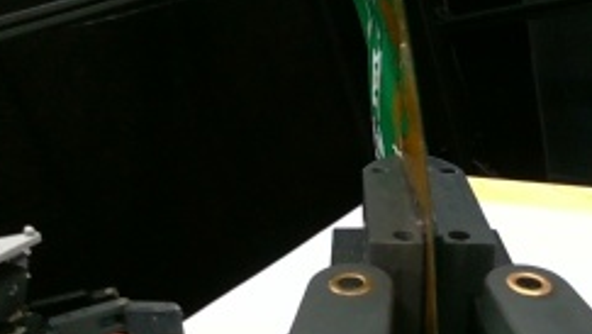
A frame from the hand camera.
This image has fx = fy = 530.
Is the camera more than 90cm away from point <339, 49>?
yep
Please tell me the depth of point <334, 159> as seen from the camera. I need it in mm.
About 1436mm from the camera.
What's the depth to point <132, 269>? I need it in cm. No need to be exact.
117cm from the camera.
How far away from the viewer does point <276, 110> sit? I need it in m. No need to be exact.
Around 1.33m.
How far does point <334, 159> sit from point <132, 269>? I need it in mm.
The distance is about 575mm.
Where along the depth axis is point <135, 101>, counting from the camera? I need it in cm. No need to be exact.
I'd say 115cm.
